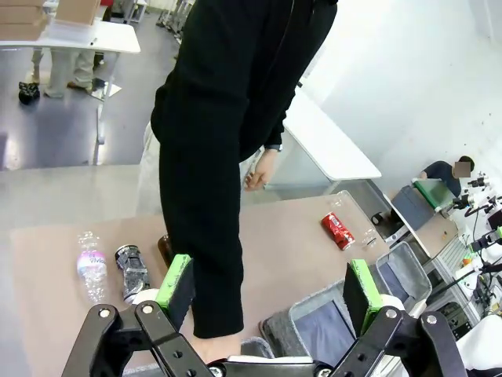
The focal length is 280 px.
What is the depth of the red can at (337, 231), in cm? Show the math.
Actual size ≈ 12.8 cm
Edges: (325, 215), (349, 246)
Size in pixels = √((349 − 325)² + (246 − 215)²) = 39 px
Distance = focal length × actual size / size in pixels = 280 × 12.8 / 39 = 91.9 cm
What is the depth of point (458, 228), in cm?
219.6
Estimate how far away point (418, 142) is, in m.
2.995
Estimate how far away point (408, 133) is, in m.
3.072
